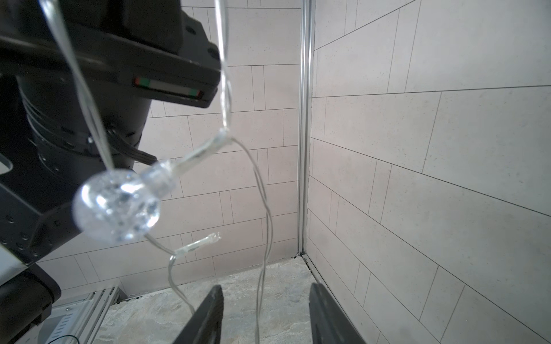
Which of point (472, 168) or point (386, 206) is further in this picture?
point (386, 206)

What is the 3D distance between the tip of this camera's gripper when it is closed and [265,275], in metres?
0.713

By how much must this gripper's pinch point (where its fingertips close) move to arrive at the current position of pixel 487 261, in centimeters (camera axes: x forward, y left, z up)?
(15.5, -28.7, -4.5)

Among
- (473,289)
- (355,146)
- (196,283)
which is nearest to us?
(473,289)

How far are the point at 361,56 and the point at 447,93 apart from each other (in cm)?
18.9

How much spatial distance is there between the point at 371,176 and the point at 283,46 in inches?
17.63

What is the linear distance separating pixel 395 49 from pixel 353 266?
47.7cm

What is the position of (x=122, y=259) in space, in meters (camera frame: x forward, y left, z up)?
(0.704, 0.529, -0.262)

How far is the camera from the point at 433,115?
28.2cm

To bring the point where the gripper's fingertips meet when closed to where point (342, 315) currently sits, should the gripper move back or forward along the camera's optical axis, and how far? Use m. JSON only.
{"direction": "back", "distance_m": 0.023}

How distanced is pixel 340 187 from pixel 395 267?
214 millimetres

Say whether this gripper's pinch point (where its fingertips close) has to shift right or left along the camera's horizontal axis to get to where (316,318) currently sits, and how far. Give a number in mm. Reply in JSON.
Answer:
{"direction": "right", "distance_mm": 21}

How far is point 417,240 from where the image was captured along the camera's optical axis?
13.32 inches

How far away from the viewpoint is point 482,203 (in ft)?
0.805

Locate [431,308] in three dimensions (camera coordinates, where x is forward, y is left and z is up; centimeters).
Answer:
(33.0, -28.4, -20.1)

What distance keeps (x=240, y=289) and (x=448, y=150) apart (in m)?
0.685

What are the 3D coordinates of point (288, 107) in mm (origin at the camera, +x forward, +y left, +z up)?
(654, -72, 236)

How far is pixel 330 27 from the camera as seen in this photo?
0.479 m

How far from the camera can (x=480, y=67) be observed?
227 millimetres

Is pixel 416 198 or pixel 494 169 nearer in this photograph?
pixel 494 169

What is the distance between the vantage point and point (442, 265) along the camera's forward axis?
30.5 cm

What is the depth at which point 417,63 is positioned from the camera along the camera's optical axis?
0.291 m

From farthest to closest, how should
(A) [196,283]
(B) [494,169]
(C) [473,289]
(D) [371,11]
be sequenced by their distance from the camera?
(A) [196,283] → (D) [371,11] → (C) [473,289] → (B) [494,169]

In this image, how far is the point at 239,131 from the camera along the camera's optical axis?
0.645m

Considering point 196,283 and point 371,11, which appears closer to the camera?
point 371,11

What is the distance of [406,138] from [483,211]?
13.9cm

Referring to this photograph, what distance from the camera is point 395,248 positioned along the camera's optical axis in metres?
0.389
